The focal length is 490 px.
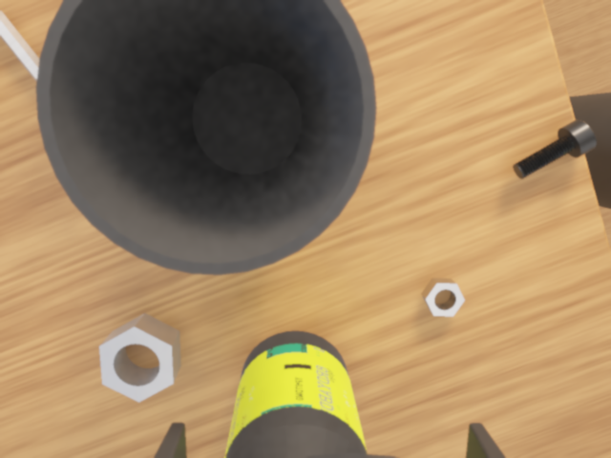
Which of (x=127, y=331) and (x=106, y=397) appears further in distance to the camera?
(x=106, y=397)

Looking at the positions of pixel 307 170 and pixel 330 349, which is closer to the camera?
pixel 307 170

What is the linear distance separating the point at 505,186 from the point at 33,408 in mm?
253

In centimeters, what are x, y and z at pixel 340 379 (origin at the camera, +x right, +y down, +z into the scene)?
(1.5, 6.4, 20.9)

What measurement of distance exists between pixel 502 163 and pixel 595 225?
56mm

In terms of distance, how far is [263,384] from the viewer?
19.6cm

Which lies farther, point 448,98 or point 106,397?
point 106,397

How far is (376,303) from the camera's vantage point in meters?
0.24

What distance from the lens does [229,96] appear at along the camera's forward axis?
212 mm

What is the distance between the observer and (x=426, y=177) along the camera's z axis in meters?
0.23

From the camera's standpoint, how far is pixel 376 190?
226mm

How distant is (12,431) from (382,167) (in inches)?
8.82

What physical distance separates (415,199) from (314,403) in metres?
0.10

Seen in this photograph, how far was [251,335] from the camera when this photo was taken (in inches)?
9.41

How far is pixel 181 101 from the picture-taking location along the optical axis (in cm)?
19.6

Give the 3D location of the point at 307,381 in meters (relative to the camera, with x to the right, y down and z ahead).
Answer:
(0.001, 0.060, 0.192)

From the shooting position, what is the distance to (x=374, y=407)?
249 mm
